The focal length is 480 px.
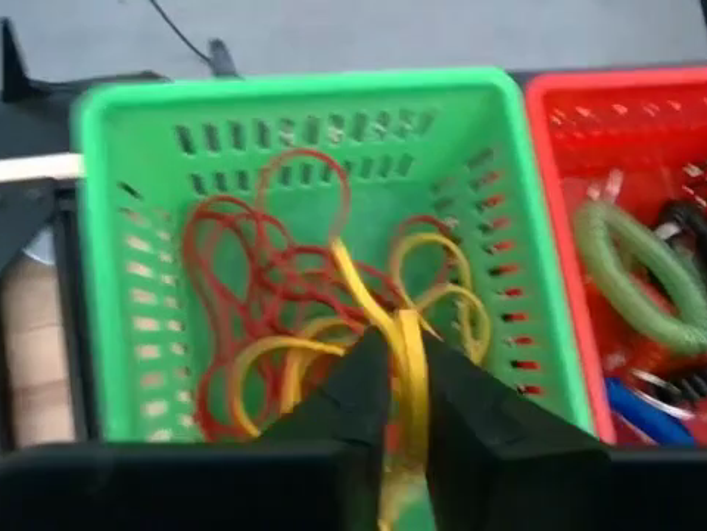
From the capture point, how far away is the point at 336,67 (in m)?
1.27

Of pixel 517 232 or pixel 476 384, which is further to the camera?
pixel 517 232

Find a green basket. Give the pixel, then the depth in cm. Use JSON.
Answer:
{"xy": [133, 266], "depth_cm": 11.9}

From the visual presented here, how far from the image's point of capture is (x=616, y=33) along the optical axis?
1.47m

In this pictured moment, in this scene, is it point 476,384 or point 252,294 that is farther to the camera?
point 252,294

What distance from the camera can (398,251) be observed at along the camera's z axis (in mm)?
161

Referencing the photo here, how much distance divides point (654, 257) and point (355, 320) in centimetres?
10.9

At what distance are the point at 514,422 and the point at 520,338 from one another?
0.08 metres

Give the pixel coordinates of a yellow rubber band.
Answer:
[407, 387]

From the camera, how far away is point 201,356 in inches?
6.08

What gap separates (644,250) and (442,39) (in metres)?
1.35

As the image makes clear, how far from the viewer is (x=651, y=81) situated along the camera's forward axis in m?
0.14

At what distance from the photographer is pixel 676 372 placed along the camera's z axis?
166 mm

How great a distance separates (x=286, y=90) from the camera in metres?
0.12

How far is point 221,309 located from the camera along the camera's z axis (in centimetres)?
15.7

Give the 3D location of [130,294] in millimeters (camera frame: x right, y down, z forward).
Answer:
(-54, 7, 115)

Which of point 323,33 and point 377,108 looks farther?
point 323,33

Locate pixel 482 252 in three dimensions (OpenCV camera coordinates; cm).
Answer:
(4.1, -0.4, 15.1)

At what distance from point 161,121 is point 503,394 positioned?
0.10 meters
